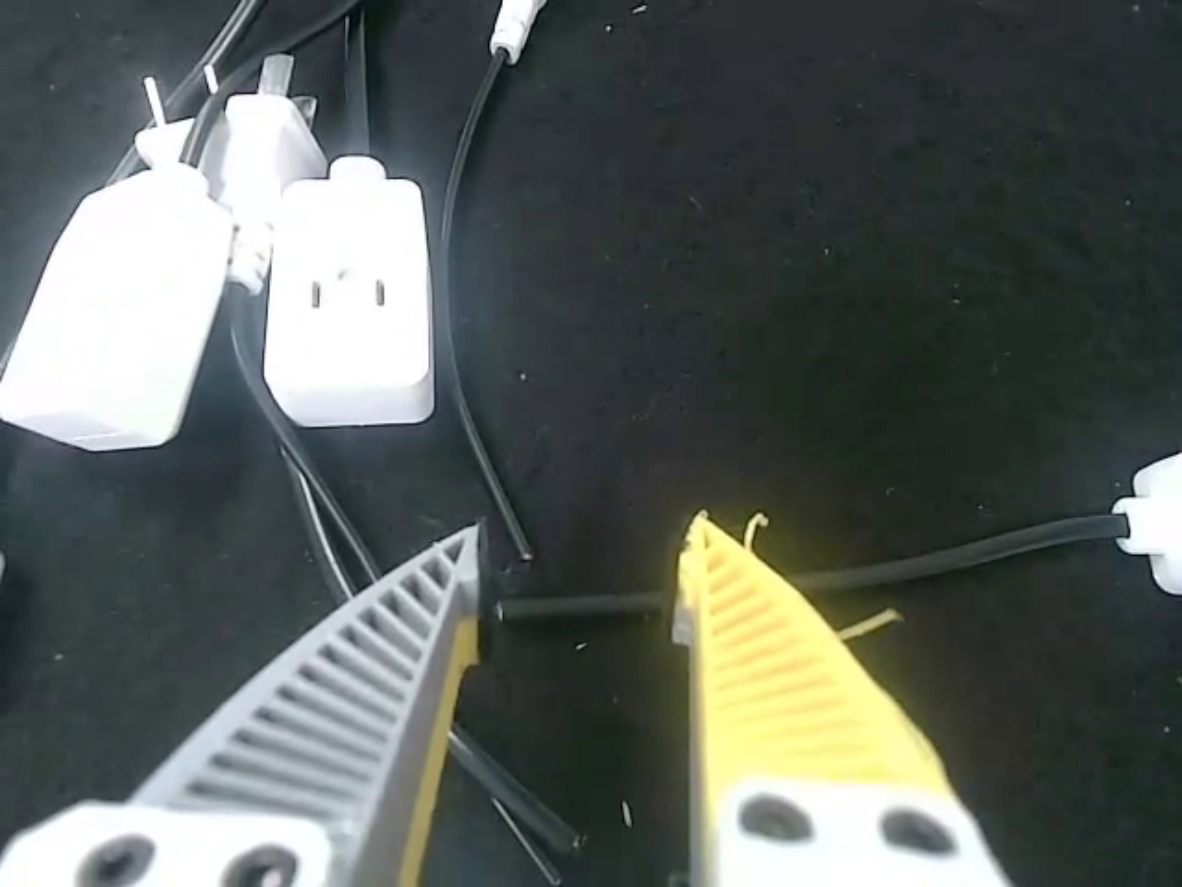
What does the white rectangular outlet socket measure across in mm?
It measures about 31 millimeters.
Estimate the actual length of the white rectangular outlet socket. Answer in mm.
Roughly 58 millimeters.
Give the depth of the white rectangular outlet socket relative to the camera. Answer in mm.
Looks like 163 millimeters.
